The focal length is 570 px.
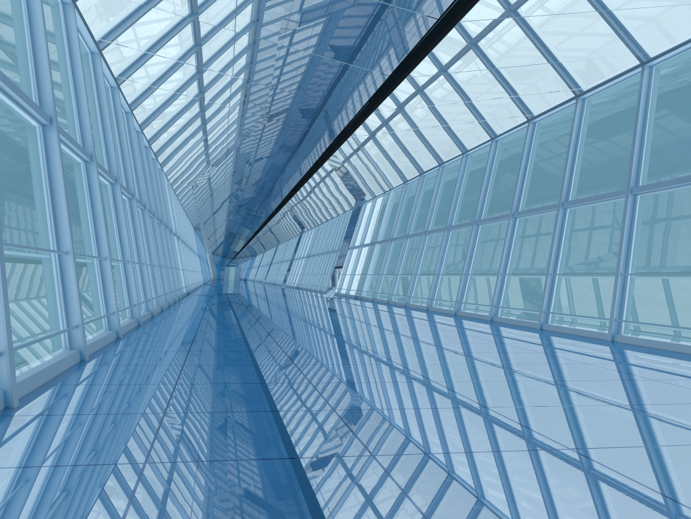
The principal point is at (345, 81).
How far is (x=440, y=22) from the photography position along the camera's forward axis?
681cm

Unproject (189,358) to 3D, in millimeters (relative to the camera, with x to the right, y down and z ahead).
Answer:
(-1516, 2687, 5544)

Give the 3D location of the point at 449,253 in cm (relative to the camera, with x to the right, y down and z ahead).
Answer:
(609, 1007, 3339)

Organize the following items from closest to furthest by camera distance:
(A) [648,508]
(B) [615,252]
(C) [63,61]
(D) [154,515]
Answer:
(D) [154,515] → (A) [648,508] → (C) [63,61] → (B) [615,252]

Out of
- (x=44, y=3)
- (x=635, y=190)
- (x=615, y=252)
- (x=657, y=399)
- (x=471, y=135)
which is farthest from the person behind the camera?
(x=615, y=252)

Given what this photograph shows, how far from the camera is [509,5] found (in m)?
6.25

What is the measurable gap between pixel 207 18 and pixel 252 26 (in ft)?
2.11

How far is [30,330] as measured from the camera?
1832 centimetres

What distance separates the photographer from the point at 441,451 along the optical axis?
108 inches

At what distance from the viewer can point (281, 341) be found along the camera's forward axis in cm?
719

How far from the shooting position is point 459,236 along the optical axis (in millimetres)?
34018

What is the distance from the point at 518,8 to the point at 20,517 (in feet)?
19.3

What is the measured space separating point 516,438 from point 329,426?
100 centimetres

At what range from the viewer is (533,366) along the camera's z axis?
18.4 feet

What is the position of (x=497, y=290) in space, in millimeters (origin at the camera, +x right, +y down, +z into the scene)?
(3279, 4513, 12311)

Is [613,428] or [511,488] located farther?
[613,428]

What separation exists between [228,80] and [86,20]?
8.17ft

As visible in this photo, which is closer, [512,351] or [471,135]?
[512,351]

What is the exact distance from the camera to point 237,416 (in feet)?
10.9

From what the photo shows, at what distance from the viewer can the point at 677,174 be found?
144 ft

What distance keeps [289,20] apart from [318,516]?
584cm

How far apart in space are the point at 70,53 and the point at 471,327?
26.5ft

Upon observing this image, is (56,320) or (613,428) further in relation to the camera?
(56,320)
